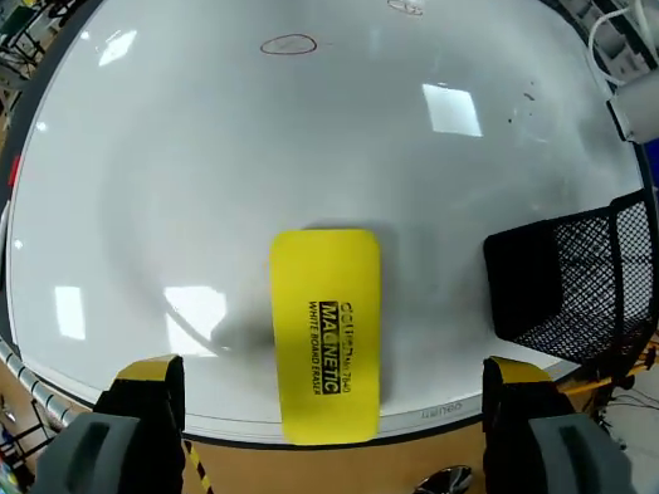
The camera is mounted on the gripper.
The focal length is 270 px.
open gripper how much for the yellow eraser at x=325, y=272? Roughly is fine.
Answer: around 5 cm
